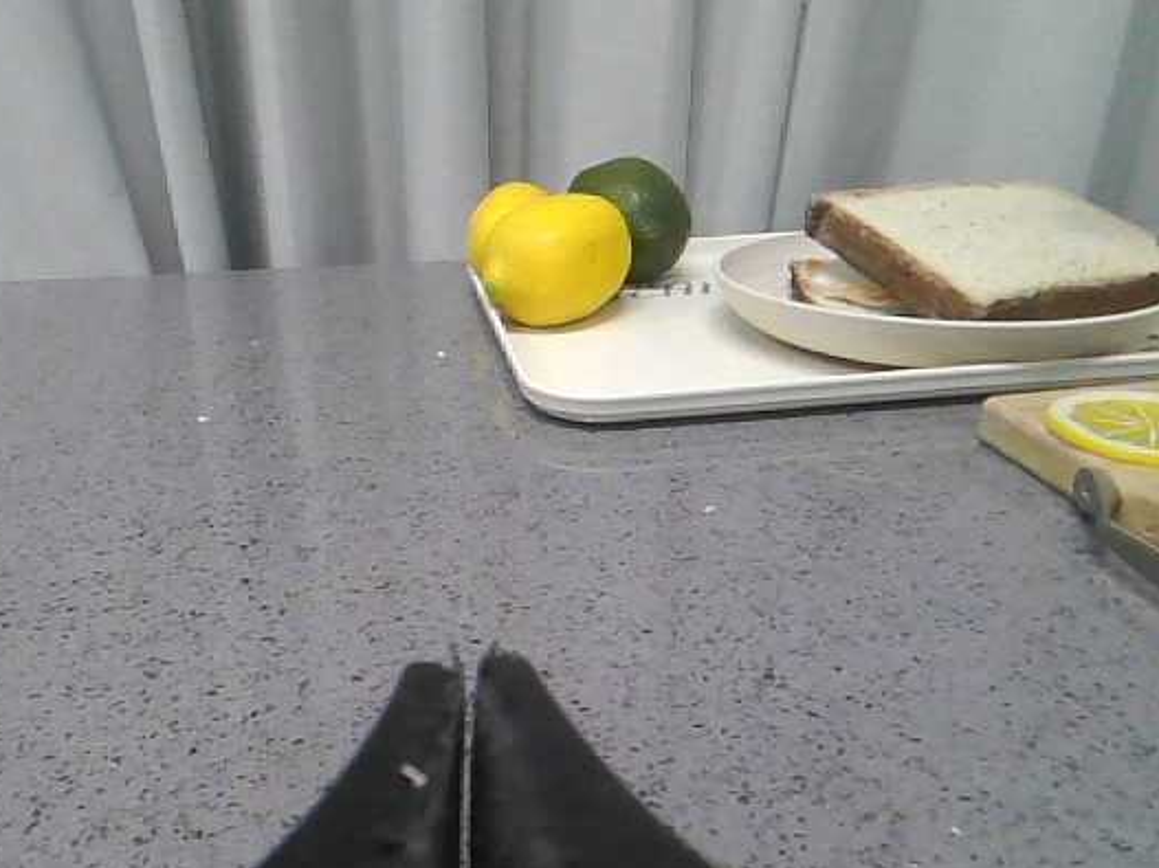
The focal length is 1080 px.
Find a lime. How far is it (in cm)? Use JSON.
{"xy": [652, 203], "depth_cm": 57.1}
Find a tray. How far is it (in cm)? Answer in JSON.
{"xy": [667, 350], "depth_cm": 49.5}
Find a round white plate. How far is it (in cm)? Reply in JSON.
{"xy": [887, 346], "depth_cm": 43.2}
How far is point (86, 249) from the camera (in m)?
0.680
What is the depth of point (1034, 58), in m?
0.716
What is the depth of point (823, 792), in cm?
22.3
